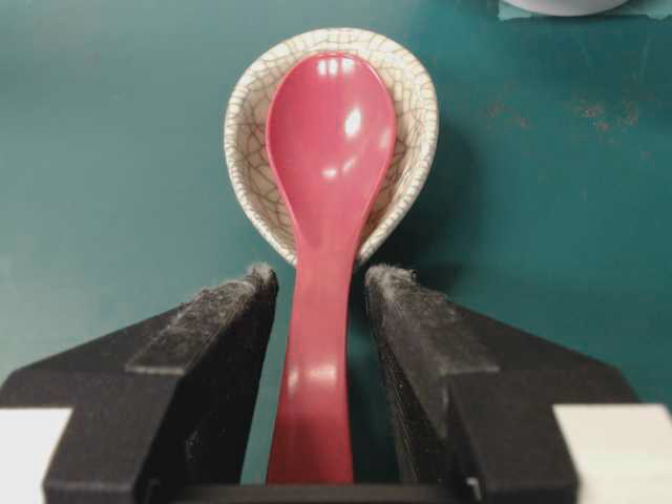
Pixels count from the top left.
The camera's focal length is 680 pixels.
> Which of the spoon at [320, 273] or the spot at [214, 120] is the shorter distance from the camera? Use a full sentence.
Looking at the spoon at [320, 273] and the spot at [214, 120], the camera sits closer to the spoon at [320, 273].
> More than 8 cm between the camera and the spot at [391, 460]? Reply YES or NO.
YES
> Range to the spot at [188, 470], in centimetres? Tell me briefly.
The depth at the spot at [188, 470] is 10.2 cm.
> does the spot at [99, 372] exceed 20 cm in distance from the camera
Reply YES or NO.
NO
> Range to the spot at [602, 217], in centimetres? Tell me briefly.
The spot at [602, 217] is at a depth of 20.8 cm.
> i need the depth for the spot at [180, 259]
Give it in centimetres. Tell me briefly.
The depth of the spot at [180, 259] is 21.3 cm.
